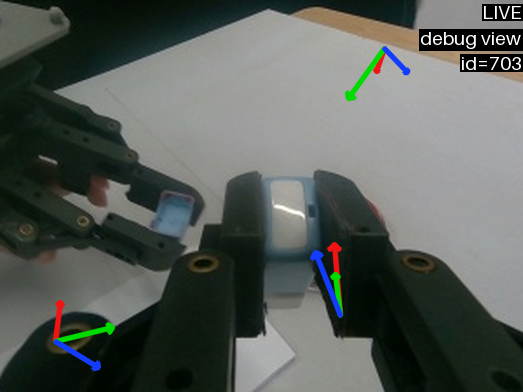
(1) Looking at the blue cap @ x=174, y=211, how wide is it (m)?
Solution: Around 0.017 metres.
